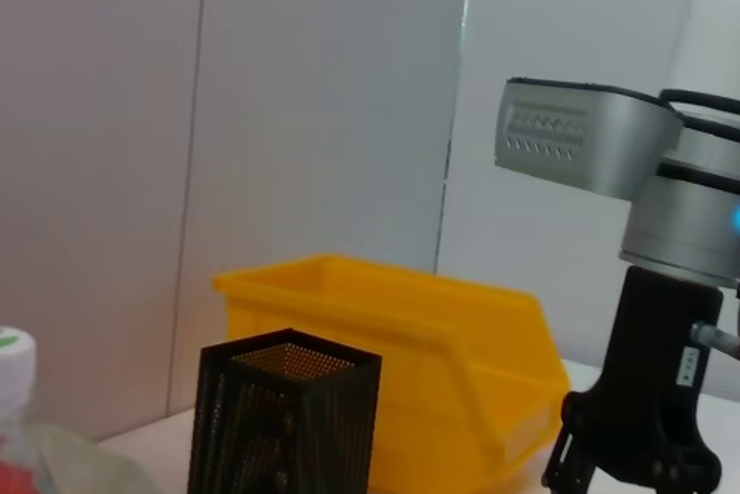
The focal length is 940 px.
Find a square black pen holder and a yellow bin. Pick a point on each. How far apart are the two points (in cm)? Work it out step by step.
Square black pen holder: pixel (285, 399), depth ≈ 47.7 cm
Yellow bin: pixel (475, 383), depth ≈ 57.2 cm
Difference in the image plane ≈ 9.6 cm
Depth difference = 57.2 - 47.7 = 9.5 cm
Distance = sqrt(difference in the image plane^2 + depth difference^2) = sqrt(9.6^2 + 9.5^2) = 13.5 cm
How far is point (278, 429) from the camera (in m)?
0.481
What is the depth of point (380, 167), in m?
0.922
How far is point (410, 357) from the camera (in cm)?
58.6
